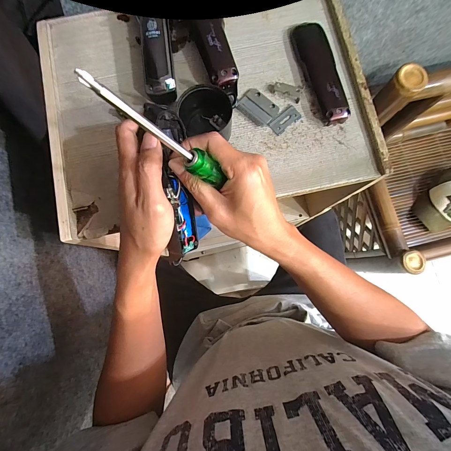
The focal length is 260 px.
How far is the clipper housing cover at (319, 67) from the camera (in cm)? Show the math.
Edges: (303, 23), (337, 124)
Actual size ≈ 13.4 cm
Apparent size = sqrt((337 - 303)^2 + (124 - 23)^2) = 107 px
Distance = focal length * actual size / apparent size = 260 * 13.4 / 107 = 32.6 cm
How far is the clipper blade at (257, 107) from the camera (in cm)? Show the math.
Edges: (242, 95), (273, 120)
Actual size ≈ 5.0 cm
Apparent size = sqrt((273 - 242)^2 + (120 - 95)^2) = 40 px
Distance = focal length * actual size / apparent size = 260 * 5.0 / 40 = 32.5 cm
